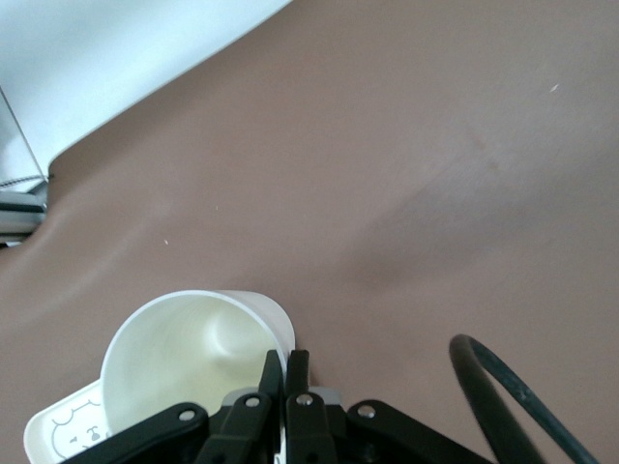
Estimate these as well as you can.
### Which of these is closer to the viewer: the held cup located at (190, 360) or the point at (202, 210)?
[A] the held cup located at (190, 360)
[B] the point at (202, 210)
A

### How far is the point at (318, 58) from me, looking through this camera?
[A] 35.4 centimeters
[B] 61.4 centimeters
A

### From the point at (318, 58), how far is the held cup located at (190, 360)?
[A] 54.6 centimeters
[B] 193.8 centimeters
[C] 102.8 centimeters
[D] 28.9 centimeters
D

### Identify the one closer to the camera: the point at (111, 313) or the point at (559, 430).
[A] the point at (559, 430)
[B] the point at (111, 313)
A

